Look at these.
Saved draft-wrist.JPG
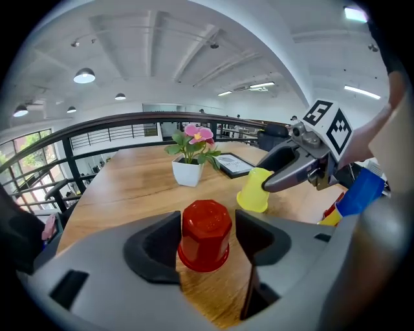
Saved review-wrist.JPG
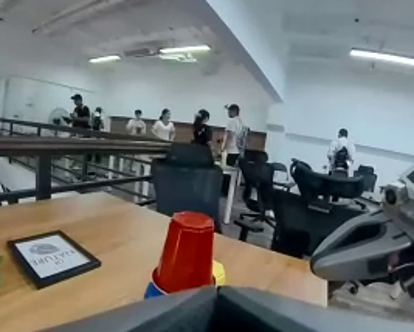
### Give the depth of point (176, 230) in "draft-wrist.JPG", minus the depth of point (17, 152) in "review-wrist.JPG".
-26.9 in.

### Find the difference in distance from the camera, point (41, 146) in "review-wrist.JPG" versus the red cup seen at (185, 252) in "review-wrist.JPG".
24.3 in.

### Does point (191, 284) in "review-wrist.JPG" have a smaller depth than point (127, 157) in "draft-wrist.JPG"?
Yes.

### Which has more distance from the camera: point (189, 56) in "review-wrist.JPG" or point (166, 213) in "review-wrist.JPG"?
Point (189, 56) in "review-wrist.JPG".

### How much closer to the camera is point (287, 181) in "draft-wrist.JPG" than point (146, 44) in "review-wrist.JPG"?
191.1 in.

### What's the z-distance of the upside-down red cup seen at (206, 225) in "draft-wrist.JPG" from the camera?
2.9 in.

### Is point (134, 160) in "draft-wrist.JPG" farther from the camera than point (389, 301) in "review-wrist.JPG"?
No.

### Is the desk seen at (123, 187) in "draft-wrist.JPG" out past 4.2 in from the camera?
Yes.

